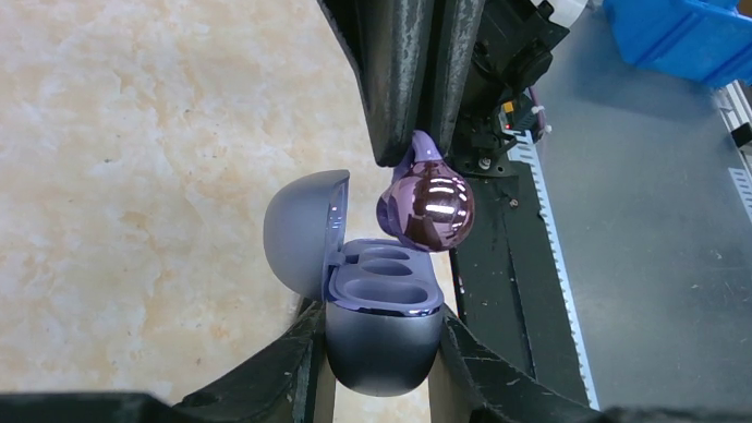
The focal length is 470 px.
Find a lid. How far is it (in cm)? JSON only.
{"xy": [306, 209], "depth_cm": 10.3}
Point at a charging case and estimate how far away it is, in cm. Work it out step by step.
Position in the image: (367, 275)
Edges: (300, 178), (421, 381)
Size in pixels = √((421 - 300)² + (381 - 178)²) = 236 px
Real size ≈ 5.5 cm
Distance from the camera = focal length × real size / size in pixels = 470 × 5.5 / 236 = 11.0 cm
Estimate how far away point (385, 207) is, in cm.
10.5
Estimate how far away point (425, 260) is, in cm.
11.7
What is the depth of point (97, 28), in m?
0.430
